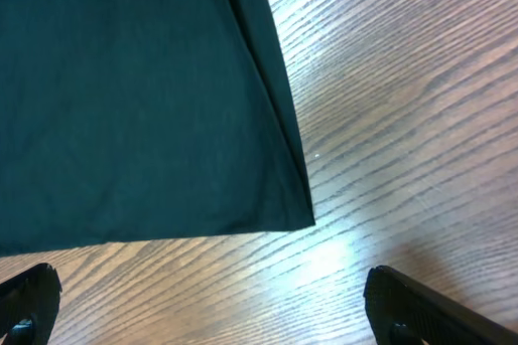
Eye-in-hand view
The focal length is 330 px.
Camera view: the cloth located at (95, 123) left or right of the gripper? Left.
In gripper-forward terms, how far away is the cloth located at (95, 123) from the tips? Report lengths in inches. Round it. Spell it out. Seven inches.
